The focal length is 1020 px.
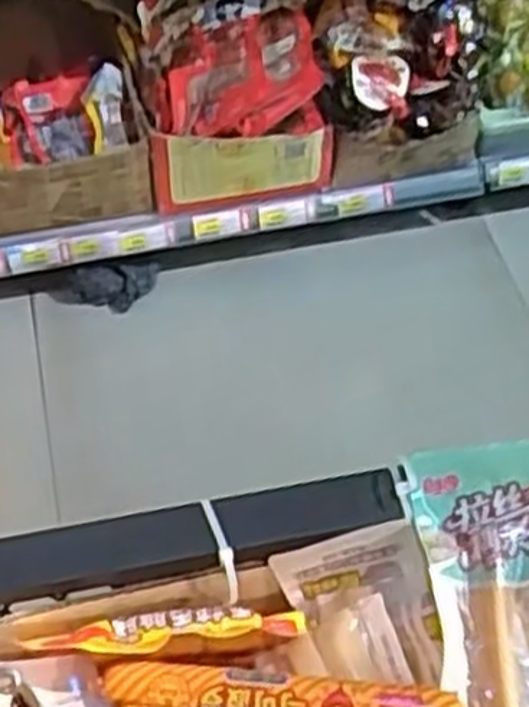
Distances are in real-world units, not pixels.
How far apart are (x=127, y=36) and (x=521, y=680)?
1.349 m

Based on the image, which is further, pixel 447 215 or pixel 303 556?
pixel 447 215

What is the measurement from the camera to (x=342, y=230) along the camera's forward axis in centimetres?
173.1

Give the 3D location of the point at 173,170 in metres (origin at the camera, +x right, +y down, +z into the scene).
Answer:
(-0.137, -0.270, 1.541)

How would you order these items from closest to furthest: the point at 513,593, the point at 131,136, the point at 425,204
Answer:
the point at 513,593 → the point at 131,136 → the point at 425,204

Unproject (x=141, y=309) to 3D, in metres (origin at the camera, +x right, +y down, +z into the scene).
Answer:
(-0.205, -0.072, 1.699)

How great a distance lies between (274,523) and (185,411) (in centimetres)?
130.4

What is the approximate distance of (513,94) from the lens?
1626 mm

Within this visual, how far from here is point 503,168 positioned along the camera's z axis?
1720 millimetres

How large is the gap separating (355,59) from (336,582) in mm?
1167

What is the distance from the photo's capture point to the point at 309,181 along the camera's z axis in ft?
5.329

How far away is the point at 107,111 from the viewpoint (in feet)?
5.109

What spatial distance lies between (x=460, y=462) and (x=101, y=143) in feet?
3.710

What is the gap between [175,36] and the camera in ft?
5.180

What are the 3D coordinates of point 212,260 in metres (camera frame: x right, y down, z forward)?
(-0.087, -0.152, 1.698)

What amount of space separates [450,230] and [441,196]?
0.076 metres

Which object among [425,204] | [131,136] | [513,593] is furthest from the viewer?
[425,204]

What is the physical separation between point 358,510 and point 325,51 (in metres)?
1.206

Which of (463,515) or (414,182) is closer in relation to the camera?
(463,515)

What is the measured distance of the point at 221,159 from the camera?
154.0 centimetres

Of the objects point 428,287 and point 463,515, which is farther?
point 428,287

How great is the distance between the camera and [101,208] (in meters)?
1.565

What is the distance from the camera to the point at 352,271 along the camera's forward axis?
5.832 ft
